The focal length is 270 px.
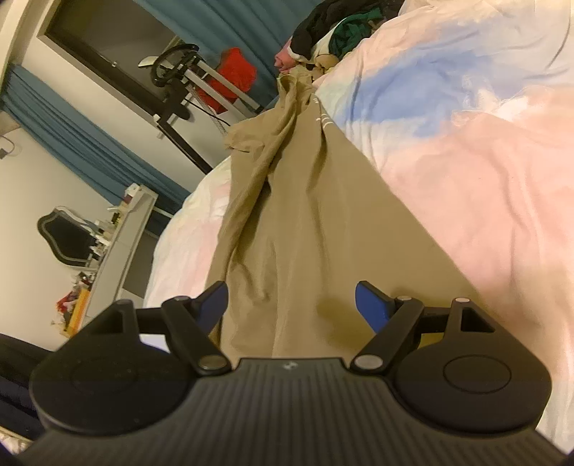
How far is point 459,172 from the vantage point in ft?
0.703

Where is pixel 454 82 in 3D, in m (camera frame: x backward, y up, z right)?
(-0.266, 0.188, 0.215)

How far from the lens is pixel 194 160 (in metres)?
1.224

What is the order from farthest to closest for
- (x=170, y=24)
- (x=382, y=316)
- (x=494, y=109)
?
(x=170, y=24) > (x=494, y=109) > (x=382, y=316)

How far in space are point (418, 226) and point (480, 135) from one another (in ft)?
0.402

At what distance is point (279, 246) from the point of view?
0.320 metres

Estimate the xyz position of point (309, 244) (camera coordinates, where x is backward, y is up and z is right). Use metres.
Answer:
(-0.284, -0.022, 0.018)

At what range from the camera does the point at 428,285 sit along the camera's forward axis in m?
0.185

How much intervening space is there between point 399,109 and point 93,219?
7.110 ft

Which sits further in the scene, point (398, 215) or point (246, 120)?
point (246, 120)

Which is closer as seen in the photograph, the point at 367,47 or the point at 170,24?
the point at 367,47

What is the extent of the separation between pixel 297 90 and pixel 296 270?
393mm

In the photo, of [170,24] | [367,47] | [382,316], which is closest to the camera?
[382,316]

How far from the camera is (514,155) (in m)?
0.171

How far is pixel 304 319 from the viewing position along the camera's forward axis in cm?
24.1

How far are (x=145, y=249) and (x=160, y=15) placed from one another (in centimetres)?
171.8

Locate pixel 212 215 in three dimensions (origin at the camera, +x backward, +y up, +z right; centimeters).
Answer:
(-51.0, 1.8, -15.7)

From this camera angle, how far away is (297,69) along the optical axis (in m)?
1.177

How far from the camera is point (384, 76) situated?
15.06 inches

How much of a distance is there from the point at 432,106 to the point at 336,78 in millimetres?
282

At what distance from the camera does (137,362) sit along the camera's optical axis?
49mm

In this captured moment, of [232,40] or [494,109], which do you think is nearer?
[494,109]

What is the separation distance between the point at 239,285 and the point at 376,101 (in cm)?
33.2
